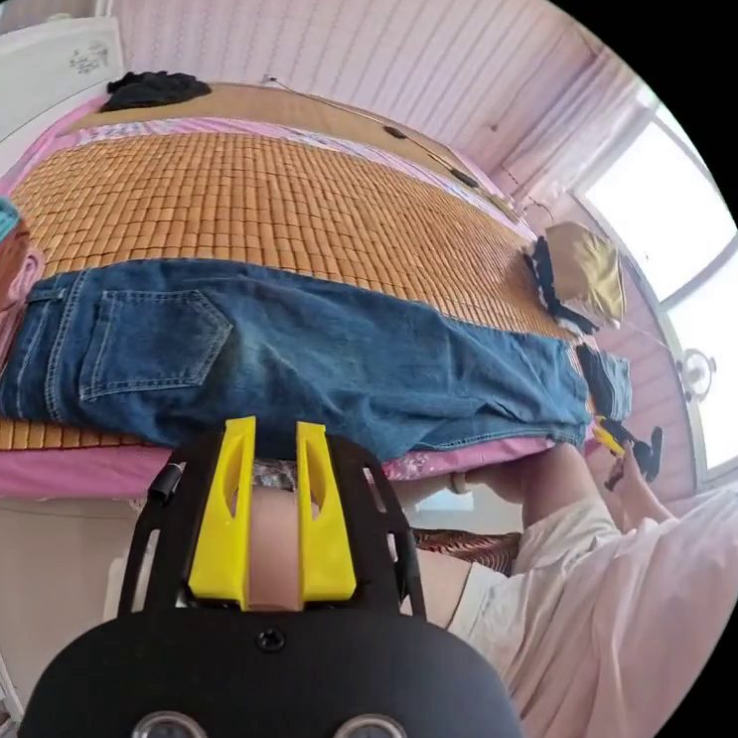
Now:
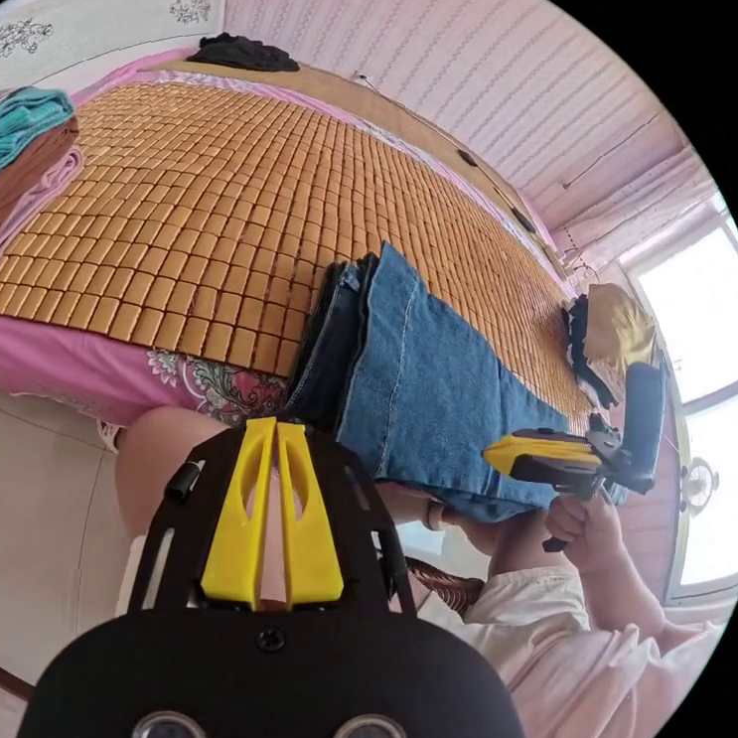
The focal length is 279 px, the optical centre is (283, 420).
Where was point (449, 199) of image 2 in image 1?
[394, 187]
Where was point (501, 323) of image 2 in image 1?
[474, 299]
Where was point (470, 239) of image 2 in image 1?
[425, 223]
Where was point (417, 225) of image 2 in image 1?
[376, 230]
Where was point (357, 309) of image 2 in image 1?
moved
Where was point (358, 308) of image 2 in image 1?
moved
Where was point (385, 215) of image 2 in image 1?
[346, 231]
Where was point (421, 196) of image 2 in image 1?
[370, 195]
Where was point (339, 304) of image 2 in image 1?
moved
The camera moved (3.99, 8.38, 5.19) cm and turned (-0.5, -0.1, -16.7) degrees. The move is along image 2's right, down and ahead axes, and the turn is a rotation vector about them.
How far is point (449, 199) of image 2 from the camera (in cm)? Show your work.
In image 1: (394, 187)
Lens distortion: too large to triangulate
Depth by eye ≈ 71.1 cm
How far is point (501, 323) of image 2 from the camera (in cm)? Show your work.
In image 1: (474, 299)
Lens distortion: too large to triangulate
Depth by eye ≈ 60.0 cm
